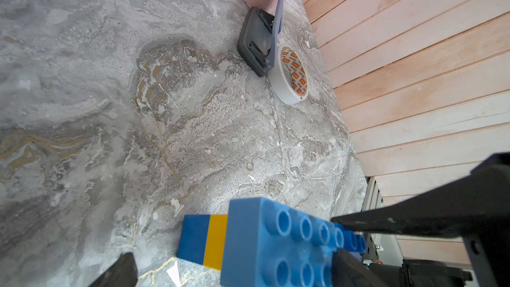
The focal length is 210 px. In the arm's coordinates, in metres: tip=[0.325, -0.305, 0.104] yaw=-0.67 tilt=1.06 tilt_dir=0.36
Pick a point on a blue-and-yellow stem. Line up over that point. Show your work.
Blue-and-yellow stem: pixel (200, 239)
Going straight down, the gripper lands at: (234, 258)
Gap right in the picture ≈ 0.020 m (measured parallel to the ground, though from here the point appears left of the landing spot)
Gap up in the picture ≈ 0.006 m
Picture right, in the arm's axes = (cos(yaw), sin(yaw)) = (cos(-0.67), sin(-0.67)) = (0.784, -0.621)
Picture up, in the arm's axes = (-sin(yaw), cos(yaw)) = (0.621, 0.784)
Move = gap right * picture right + gap up * picture up = 0.020 * (0.784, -0.621) + 0.006 * (0.621, 0.784) = (0.019, -0.008) m
Goal = tip + move = (0.325, -0.305) + (0.019, -0.008) = (0.344, -0.313) m
Distance to move = sqrt(0.019^2 + (-0.008)^2) = 0.021 m
Already lined up (within 0.02 m)? 0.021 >= 0.02, so no
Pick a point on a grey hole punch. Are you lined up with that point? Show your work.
Grey hole punch: pixel (258, 40)
Going straight down, the gripper lands at: (234, 258)
Gap right in the picture ≈ 0.106 m
Gap up in the picture ≈ 0.250 m
Picture right, in the arm's axes = (cos(yaw), sin(yaw)) = (cos(-0.67), sin(-0.67)) = (0.784, -0.621)
Picture up, in the arm's axes = (-sin(yaw), cos(yaw)) = (0.621, 0.784)
Move = gap right * picture right + gap up * picture up = 0.106 * (0.784, -0.621) + 0.250 * (0.621, 0.784) = (0.238, 0.130) m
Goal = tip + move = (0.325, -0.305) + (0.238, 0.130) = (0.563, -0.175) m
Distance to move = sqrt(0.238^2 + 0.130^2) = 0.271 m
Lined up (within 0.02 m)? 0.271 >= 0.02, so no
